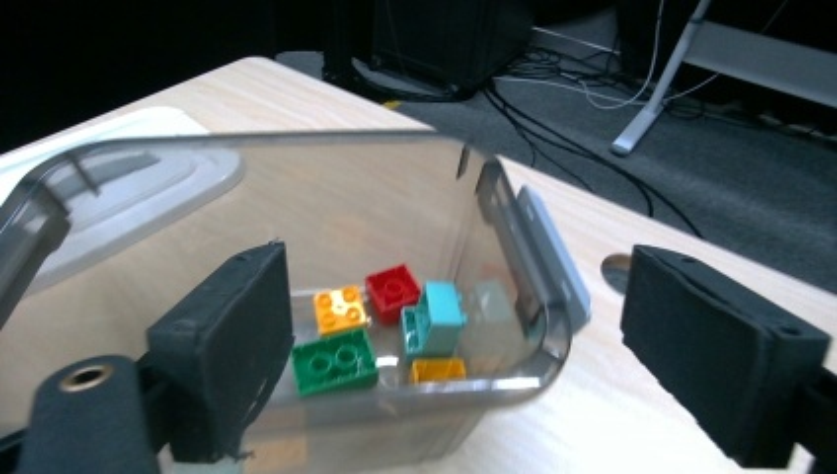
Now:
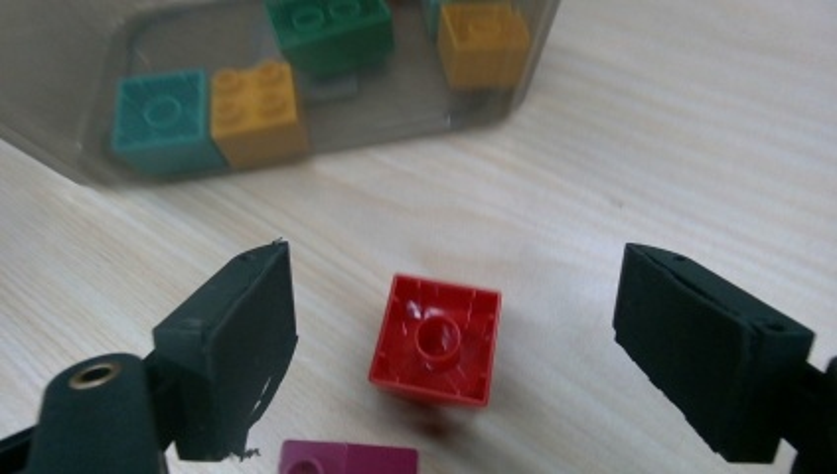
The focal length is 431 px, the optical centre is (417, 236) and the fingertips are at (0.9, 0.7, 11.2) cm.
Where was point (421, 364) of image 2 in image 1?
out of view
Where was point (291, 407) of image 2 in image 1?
out of view
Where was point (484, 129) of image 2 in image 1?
[436, 460]
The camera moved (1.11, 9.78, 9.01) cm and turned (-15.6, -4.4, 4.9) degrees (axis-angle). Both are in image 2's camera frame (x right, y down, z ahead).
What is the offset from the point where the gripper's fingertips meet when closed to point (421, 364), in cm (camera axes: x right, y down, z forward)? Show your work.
In image 1: out of view, so can't triangulate
Depth by eye ≈ 12.2 cm
Right of the camera = (x - centre x) * depth / focal length = (421 - 417) * 12.2 / 431 = 0.1 cm
Down from the camera = (y - centre y) * depth / focal length = (364 - 236) * 12.2 / 431 = 3.6 cm
Offset = (right, down, depth) - fingertips = (0.1, 3.6, 12.2) - (0.9, 0.7, 11.2) = (-0.8, 2.9, 1.0) cm
Between the fingers? no
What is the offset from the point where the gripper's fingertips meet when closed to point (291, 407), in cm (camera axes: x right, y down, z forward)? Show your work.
In image 1: out of view, so can't triangulate
Depth by eye ≈ 13.3 cm
Right of the camera = (x - centre x) * depth / focal length = (291 - 417) * 13.3 / 431 = -3.9 cm
Down from the camera = (y - centre y) * depth / focal length = (407 - 236) * 13.3 / 431 = 5.3 cm
Offset = (right, down, depth) - fingertips = (-3.9, 5.3, 13.3) - (0.9, 0.7, 11.2) = (-4.8, 4.6, 2.1) cm
Between the fingers? no
